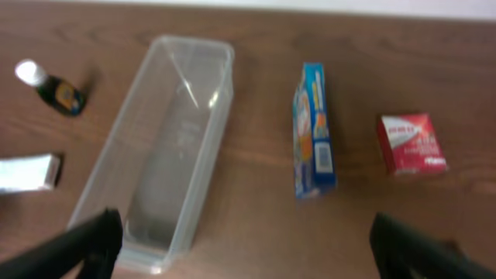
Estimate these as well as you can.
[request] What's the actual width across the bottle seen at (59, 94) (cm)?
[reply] Approximately 4.1 centimetres.
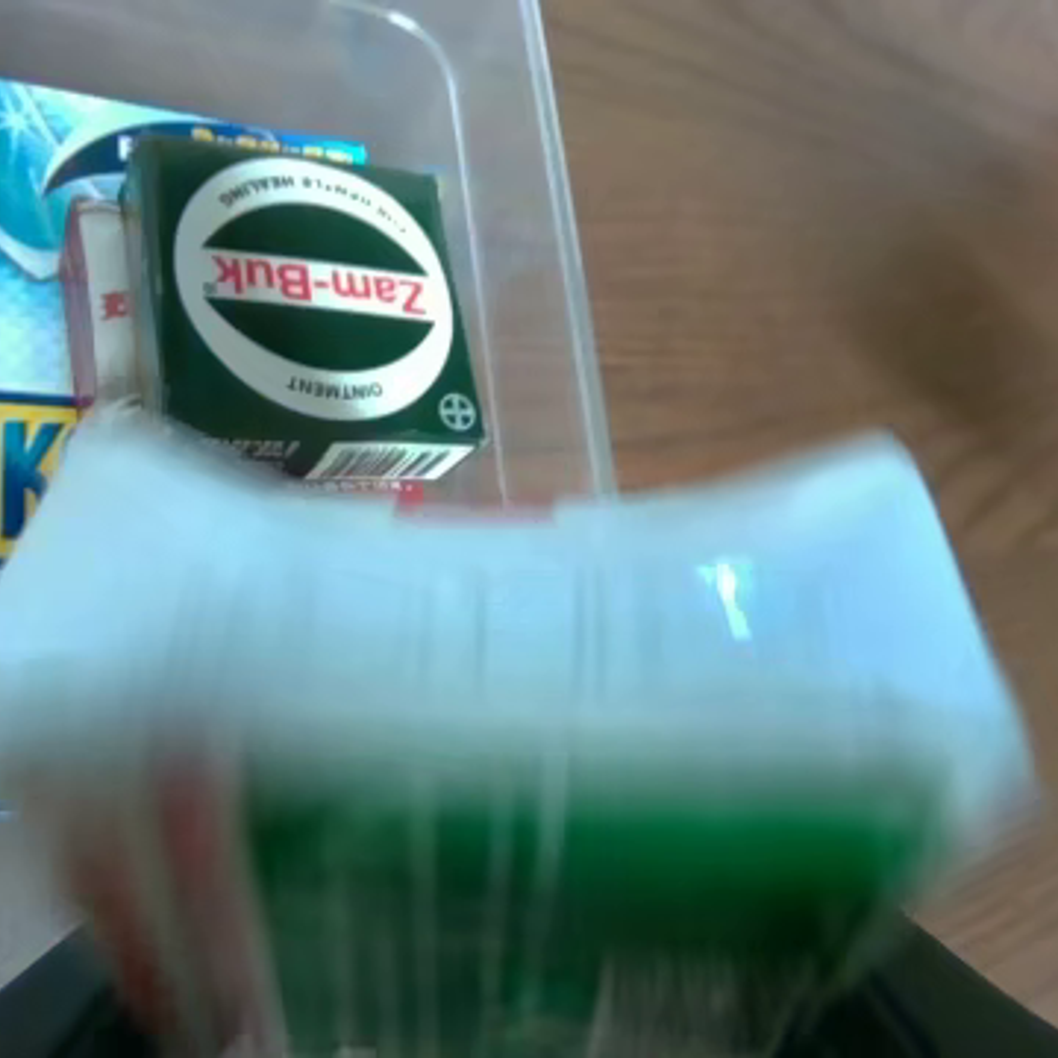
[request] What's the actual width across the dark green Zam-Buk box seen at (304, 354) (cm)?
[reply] Approximately 6.1 centimetres.
